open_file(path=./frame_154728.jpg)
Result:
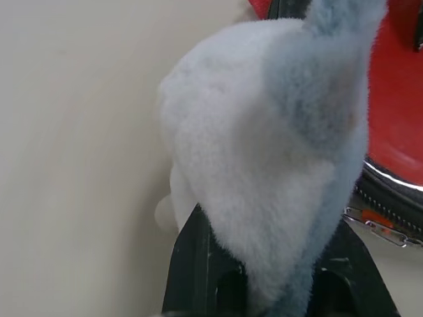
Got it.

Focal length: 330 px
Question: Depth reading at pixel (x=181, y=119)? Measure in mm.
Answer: I'd say 74 mm.

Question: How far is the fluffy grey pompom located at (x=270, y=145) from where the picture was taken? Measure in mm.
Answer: About 57 mm from the camera.

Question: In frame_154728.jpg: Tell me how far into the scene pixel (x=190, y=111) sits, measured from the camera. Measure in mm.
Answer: Depth: 72 mm.

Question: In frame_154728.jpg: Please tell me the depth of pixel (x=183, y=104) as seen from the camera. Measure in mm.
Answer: Somewhere near 77 mm.

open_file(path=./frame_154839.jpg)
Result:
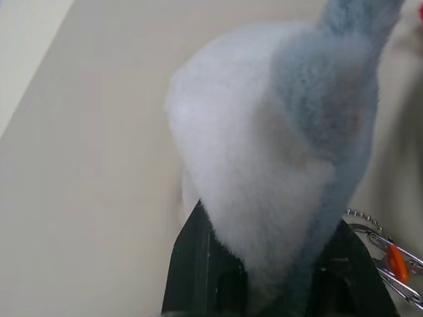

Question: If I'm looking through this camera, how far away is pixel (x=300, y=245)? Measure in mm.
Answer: Around 61 mm.

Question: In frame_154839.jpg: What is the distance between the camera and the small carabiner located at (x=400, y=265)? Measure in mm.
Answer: I'd say 119 mm.

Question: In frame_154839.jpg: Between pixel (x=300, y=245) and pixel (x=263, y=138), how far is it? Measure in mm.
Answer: Around 21 mm, point to point.

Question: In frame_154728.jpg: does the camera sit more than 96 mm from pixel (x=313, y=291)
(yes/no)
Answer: no

